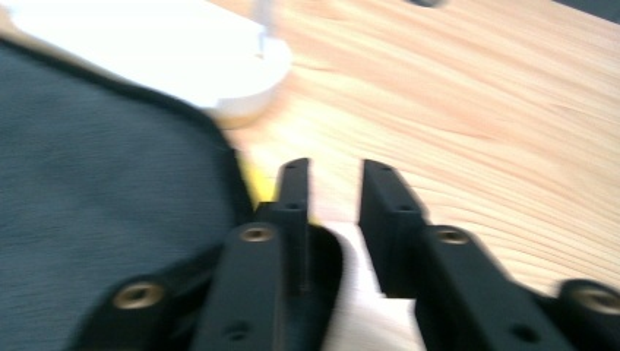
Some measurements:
**Along the viewing direction, how far away is pixel (x=282, y=275)?
[A] 25.1 centimetres
[B] 12.6 centimetres
[C] 6.3 centimetres
[D] 50.2 centimetres**
C

**Is it the case that pixel (x=187, y=316) lies farther from the camera than pixel (x=233, y=221)?
[A] Yes
[B] No**
B

**Can you measure pixel (x=547, y=280) to pixel (x=509, y=136)?
[A] 64.0 centimetres
[B] 33.6 centimetres
[C] 9.3 centimetres
[D] 17.7 centimetres**
C

